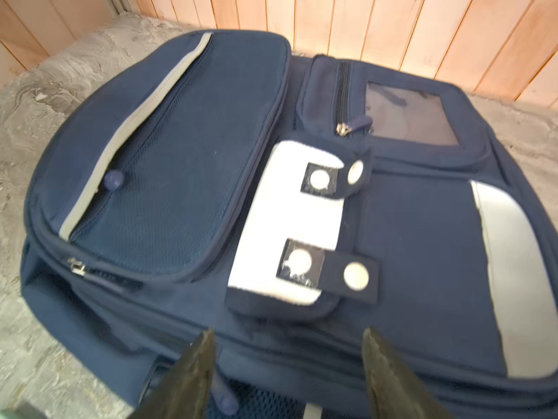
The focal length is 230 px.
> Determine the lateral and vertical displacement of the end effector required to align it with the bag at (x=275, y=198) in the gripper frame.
Left: 8 mm, up: 19 mm
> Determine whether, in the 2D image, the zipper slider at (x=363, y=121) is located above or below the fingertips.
Above
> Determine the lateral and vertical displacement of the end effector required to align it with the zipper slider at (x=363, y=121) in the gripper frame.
Right: 68 mm, up: 57 mm
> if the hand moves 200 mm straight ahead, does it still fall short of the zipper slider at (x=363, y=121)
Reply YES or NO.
NO
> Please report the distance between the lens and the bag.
~161 mm
